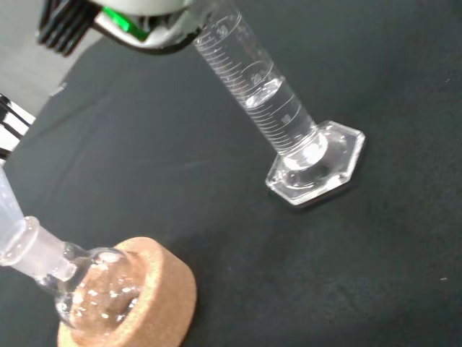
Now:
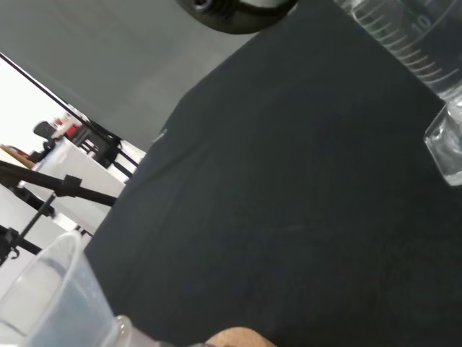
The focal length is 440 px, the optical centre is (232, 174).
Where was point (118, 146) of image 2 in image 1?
[8, 104]
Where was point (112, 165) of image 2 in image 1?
[1, 126]
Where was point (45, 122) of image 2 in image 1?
out of view
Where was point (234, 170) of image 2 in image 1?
[136, 119]
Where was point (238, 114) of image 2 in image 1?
[141, 69]
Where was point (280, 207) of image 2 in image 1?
[176, 149]
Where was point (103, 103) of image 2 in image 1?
out of view
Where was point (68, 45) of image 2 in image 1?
out of view
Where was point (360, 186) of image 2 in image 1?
[244, 129]
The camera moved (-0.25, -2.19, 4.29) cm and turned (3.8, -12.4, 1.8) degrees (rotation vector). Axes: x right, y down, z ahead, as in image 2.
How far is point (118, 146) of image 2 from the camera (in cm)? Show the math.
In image 1: (8, 104)
Lens distortion: small
Corrected for the turn = (8, 104) rotated by (-3.8, 12.4, -1.8) degrees = (117, 143)
Disparity in y = 143 - 146 = -3 px, too small to triangulate
Depth by eye: about 313.6 cm
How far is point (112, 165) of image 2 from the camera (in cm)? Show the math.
In image 1: (1, 126)
Lens distortion: small
Corrected for the turn = (1, 126) rotated by (-3.8, 12.4, -1.8) degrees = (112, 163)
Disparity in y = 163 - 165 = -2 px, too small to triangulate
Depth by eye: about 325.5 cm
